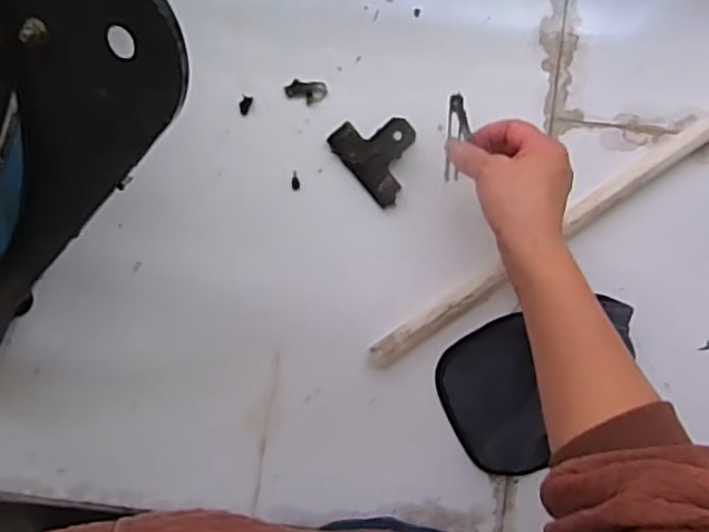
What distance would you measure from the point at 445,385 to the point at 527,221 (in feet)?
0.743

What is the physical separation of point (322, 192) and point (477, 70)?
0.590 ft

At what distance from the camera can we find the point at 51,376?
2.118 ft

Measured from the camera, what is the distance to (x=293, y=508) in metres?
0.633

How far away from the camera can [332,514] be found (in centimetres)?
62.8

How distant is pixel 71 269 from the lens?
636 millimetres

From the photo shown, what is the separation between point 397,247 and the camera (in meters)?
0.625

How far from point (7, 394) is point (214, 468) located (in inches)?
7.83

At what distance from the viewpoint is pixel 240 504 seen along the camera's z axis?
64.0 centimetres

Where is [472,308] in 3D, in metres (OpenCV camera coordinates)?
(0.107, 0.039, 0.614)

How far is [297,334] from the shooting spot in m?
0.632

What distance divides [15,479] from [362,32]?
0.521 m

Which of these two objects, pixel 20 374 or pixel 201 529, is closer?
pixel 201 529

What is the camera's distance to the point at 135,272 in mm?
642

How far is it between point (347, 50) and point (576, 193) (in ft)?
0.800

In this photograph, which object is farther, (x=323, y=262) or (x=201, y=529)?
(x=323, y=262)

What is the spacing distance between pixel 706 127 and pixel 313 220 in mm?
360

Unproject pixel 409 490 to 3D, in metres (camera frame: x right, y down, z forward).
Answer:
(0.052, 0.209, 0.635)

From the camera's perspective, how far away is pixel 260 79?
61.6 cm

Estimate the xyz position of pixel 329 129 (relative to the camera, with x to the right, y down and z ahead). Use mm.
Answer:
(-22, -123, 617)
